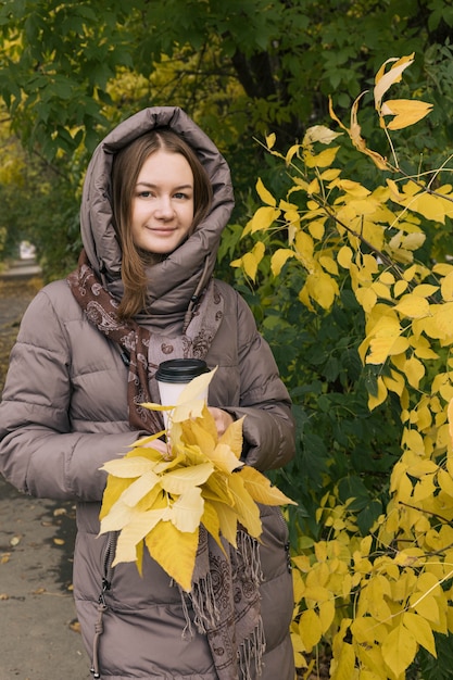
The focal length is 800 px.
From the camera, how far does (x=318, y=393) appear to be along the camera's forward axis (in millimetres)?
2896

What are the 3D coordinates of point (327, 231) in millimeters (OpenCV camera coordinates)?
(342, -366, 2725)

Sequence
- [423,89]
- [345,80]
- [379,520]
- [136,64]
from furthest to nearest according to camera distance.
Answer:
[136,64]
[345,80]
[423,89]
[379,520]

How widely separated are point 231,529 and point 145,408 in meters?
0.41

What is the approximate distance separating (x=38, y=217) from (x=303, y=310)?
14707 millimetres

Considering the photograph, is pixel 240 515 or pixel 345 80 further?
pixel 345 80

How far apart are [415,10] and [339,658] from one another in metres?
3.52

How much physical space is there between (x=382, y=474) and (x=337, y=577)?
0.78 meters

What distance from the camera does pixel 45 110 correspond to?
3979 mm

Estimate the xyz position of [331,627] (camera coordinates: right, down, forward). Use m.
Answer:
(0.39, 1.07, 2.99)

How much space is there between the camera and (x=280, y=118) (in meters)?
5.39

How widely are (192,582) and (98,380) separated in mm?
483

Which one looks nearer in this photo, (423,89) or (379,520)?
(379,520)

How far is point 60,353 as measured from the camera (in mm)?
1781

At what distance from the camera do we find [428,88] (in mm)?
2953

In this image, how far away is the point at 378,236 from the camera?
85.8 inches

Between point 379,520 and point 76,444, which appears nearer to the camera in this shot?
point 76,444

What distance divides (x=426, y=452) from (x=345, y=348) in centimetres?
84

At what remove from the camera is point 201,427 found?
4.51ft

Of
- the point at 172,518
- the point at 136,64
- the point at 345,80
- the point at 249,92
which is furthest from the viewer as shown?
the point at 249,92

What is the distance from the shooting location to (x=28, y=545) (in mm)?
5016

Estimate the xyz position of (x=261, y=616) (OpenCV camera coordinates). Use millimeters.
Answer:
(83, 660, 1918)

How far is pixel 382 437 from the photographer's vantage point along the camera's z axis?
9.67 feet
